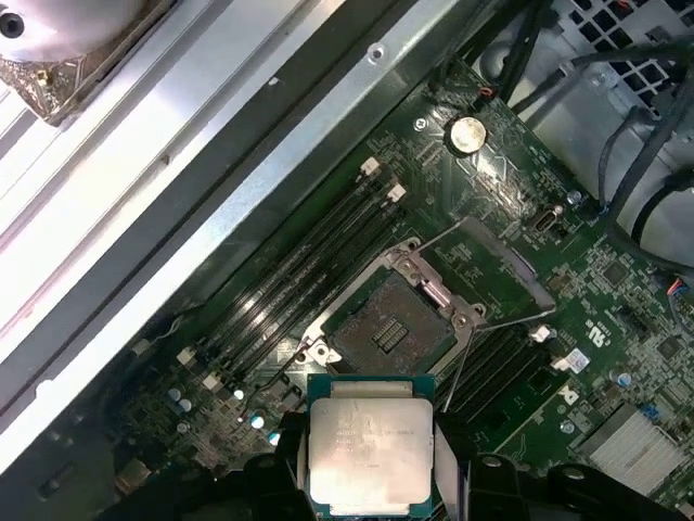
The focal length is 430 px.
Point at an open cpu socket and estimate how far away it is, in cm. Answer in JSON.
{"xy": [390, 331], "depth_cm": 25.8}
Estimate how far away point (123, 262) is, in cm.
10.3
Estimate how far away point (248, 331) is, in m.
0.257
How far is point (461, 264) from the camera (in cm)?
25.7
